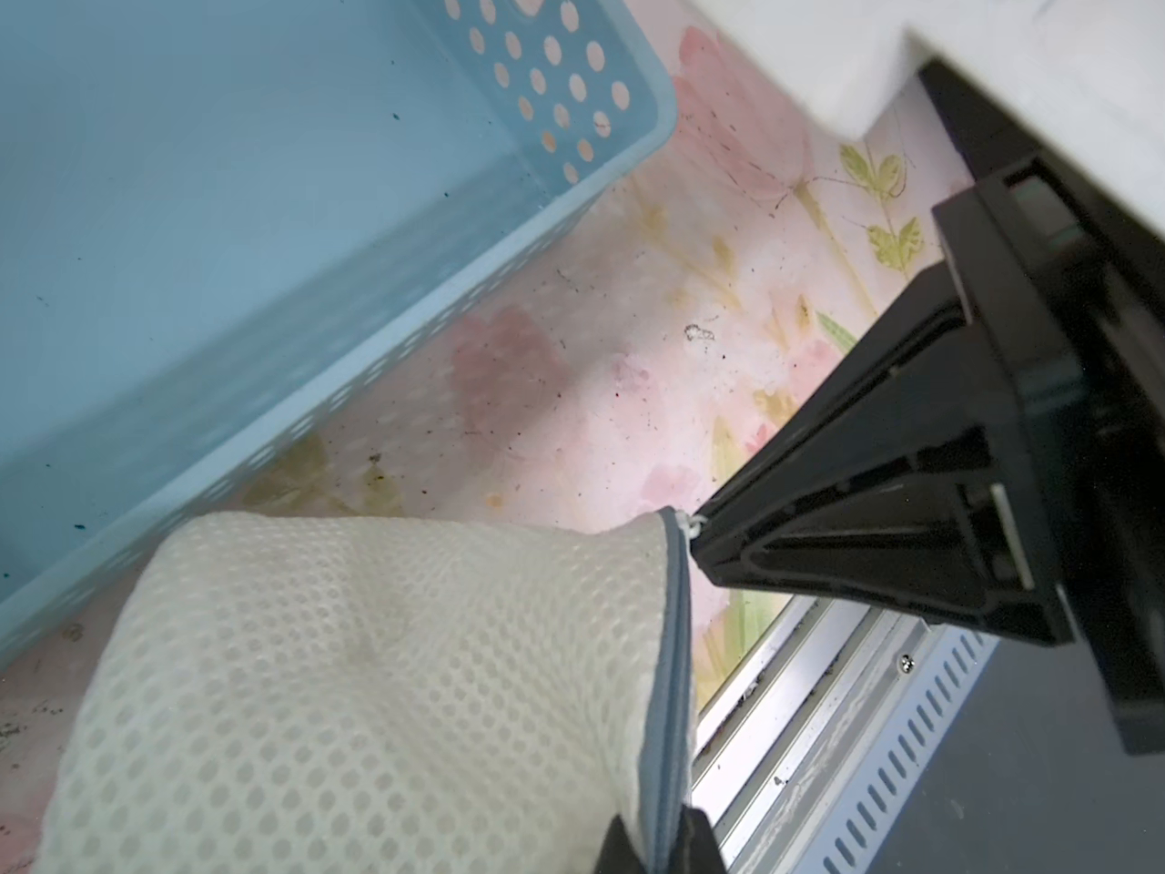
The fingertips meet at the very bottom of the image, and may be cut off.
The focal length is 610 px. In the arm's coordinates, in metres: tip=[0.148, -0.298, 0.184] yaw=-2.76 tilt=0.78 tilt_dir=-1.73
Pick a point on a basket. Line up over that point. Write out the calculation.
Basket: pixel (155, 192)
Spot straight below the gripper: (463, 708)
Offset right in the image: about -0.115 m
Offset up in the image: about 0.170 m
Image right, in the arm's axes = (cos(yaw), sin(yaw)) = (cos(-2.76), sin(-2.76)) = (-0.928, -0.372)
Image up, in the arm's axes = (-sin(yaw), cos(yaw)) = (0.372, -0.928)
Move = offset right * image right + offset up * image up = -0.115 * (-0.928, -0.372) + 0.170 * (0.372, -0.928) = (0.170, -0.115) m
Target = tip + move = (0.148, -0.298) + (0.170, -0.115) = (0.318, -0.413) m
Distance to move = sqrt(0.170^2 + (-0.115)^2) = 0.205 m
Lined up already (within 0.02 m)? 0.205 >= 0.02, so no
